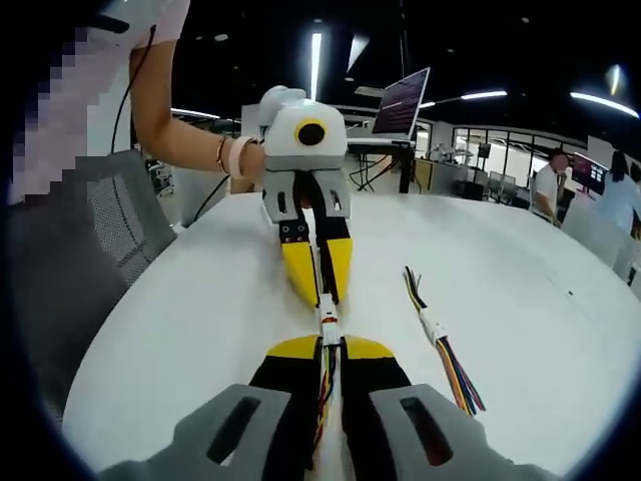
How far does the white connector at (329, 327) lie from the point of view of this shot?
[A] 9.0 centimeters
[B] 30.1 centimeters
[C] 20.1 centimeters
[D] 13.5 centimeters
[D] 13.5 centimeters
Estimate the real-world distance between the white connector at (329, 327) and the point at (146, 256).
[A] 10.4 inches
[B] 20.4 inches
[A] 10.4 inches
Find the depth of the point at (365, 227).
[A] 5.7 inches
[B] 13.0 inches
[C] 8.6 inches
[B] 13.0 inches
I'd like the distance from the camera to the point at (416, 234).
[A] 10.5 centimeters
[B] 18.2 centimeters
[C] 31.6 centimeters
[C] 31.6 centimeters
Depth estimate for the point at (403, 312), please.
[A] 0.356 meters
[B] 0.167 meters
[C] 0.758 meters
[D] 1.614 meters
[B] 0.167 meters
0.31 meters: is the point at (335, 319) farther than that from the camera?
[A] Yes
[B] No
[B] No
